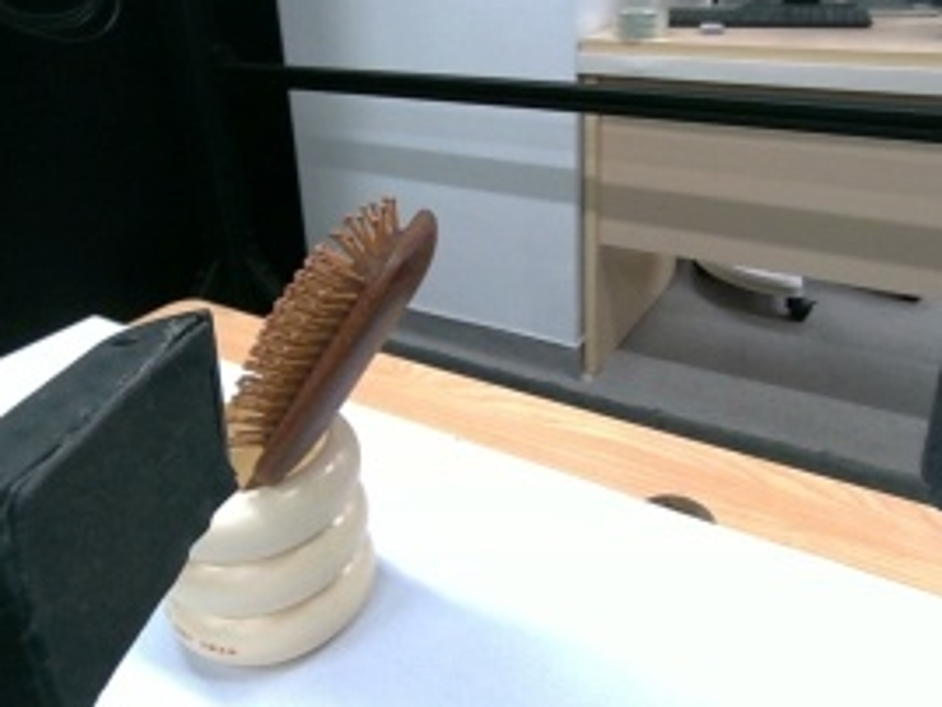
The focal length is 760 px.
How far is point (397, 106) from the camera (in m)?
1.667
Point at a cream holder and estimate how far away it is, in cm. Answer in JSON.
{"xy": [274, 586], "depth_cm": 33.3}
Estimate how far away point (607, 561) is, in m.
0.409
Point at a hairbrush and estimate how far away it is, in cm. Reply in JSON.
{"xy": [344, 299], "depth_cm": 28.1}
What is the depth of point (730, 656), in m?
0.353
